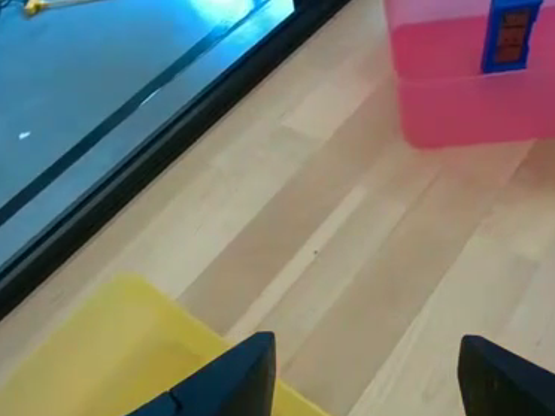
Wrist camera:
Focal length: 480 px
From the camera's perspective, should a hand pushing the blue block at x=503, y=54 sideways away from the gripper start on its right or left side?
left
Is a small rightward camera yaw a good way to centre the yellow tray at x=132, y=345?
no
